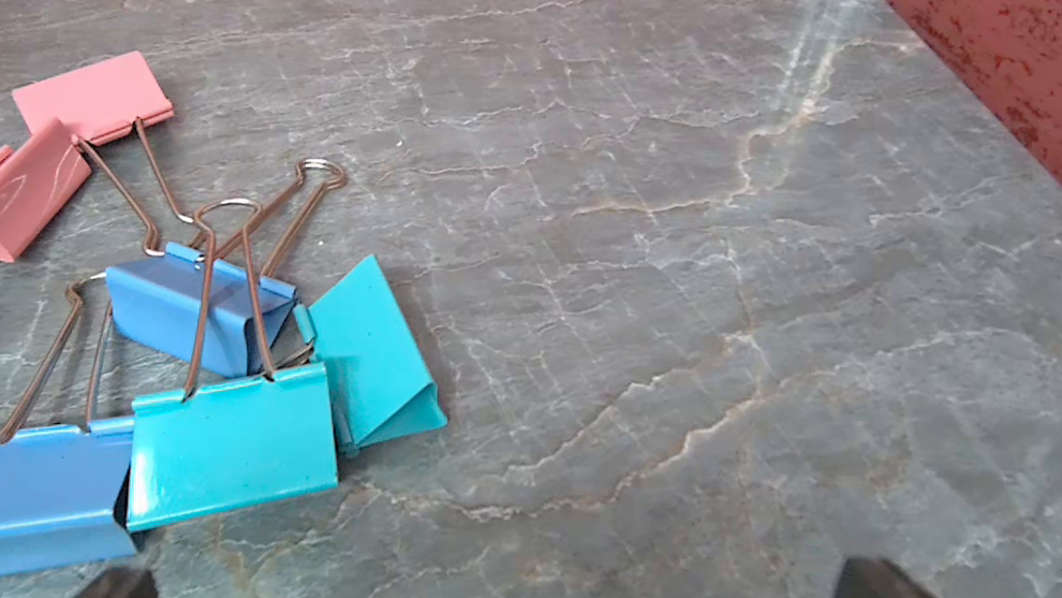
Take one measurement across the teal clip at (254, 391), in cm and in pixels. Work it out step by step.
True size ≈ 5.3 cm
Endpoints: (133, 405), (326, 383)
Size in the image = √((326 − 133)² + (405 − 383)²) = 194 px
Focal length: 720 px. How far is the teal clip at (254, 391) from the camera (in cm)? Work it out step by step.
Depth = focal length × true size ÷ size in the image = 720 × 5.3 ÷ 194 = 19.7 cm
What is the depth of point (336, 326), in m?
0.232
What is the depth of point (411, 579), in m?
0.191
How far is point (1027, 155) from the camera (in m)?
0.339
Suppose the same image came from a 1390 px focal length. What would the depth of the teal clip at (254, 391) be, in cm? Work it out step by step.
Depth = focal length × true size ÷ size in the image = 1390 × 5.3 ÷ 194 = 38.0 cm
